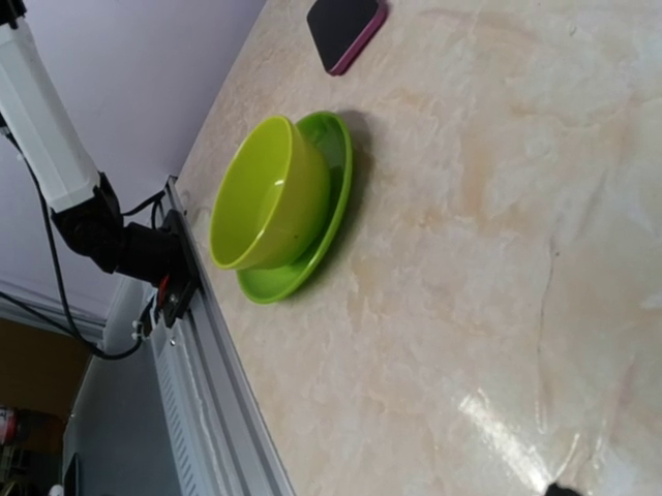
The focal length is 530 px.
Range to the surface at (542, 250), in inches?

Somewhere near 8.5 in.

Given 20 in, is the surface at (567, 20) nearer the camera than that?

yes

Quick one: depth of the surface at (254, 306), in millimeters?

Looks like 419 mm.

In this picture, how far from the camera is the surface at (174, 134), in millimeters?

Roughly 766 mm from the viewpoint.

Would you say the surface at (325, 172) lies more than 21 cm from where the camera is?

yes

